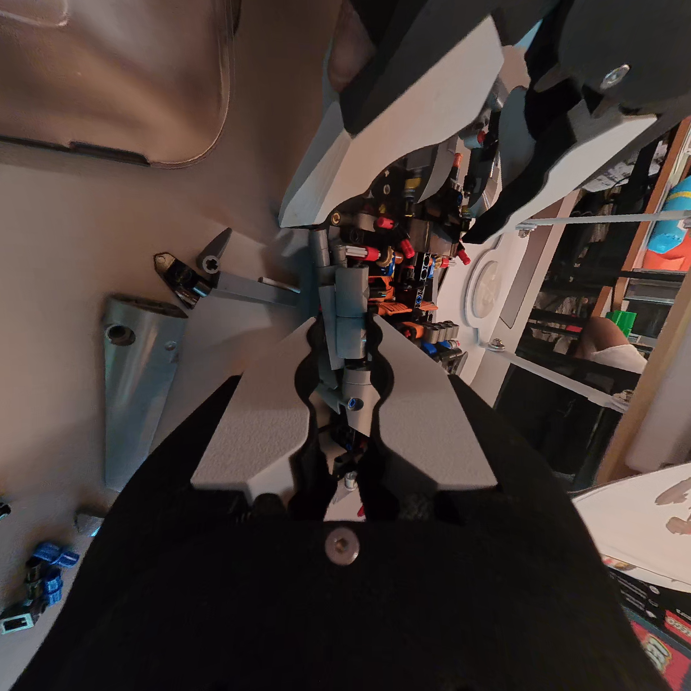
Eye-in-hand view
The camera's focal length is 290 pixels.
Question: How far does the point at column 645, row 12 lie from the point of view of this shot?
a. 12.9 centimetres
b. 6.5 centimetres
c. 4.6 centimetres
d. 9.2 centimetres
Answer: b

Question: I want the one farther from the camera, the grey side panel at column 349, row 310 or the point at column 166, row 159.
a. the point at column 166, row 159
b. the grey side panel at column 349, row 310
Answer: b

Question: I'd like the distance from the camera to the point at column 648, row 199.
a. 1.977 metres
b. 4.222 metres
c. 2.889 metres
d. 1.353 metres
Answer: d

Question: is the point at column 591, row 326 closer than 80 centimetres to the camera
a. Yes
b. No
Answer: b

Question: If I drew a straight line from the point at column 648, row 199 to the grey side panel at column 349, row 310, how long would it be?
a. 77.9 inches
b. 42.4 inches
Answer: a

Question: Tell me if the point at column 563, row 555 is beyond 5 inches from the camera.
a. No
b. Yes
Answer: a

